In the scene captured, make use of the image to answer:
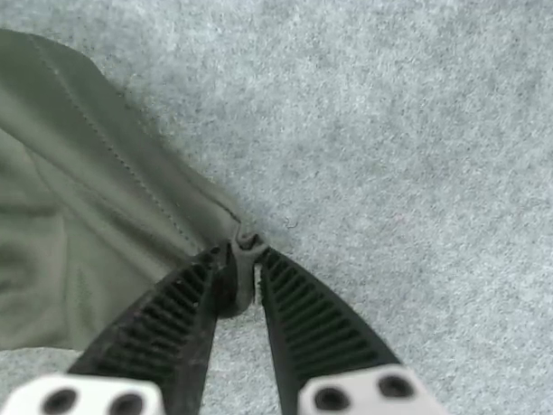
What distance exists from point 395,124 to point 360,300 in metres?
0.089

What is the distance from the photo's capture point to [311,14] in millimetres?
161

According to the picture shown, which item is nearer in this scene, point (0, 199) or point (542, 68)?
point (0, 199)

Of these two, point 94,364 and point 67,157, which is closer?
point 94,364

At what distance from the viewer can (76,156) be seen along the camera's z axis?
0.457 ft

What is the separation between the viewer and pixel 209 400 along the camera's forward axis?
0.212 meters

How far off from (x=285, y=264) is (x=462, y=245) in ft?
0.419

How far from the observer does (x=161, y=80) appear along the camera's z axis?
6.16 inches

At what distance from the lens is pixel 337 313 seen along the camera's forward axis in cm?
10.1

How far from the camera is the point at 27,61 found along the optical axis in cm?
13.1

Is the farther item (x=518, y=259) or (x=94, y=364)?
(x=518, y=259)

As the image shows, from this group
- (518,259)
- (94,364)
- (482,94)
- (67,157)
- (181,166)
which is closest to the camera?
(94,364)

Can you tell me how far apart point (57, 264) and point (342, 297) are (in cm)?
13.1

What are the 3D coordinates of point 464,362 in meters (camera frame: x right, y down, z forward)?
(0.108, 0.088, 0.240)

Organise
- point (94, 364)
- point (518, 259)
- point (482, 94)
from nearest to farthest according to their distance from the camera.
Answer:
1. point (94, 364)
2. point (482, 94)
3. point (518, 259)

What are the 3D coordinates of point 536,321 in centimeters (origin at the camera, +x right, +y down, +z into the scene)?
(15.0, 6.6, 24.2)

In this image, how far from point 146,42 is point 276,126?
5.9 centimetres

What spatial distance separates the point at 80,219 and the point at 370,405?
0.127m

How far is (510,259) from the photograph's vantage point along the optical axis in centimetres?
22.2

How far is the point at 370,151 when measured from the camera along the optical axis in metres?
0.185

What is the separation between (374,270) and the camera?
0.207 m

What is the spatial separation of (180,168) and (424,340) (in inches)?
6.40

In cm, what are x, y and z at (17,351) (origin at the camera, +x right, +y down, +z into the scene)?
(-11.1, 6.2, 17.5)
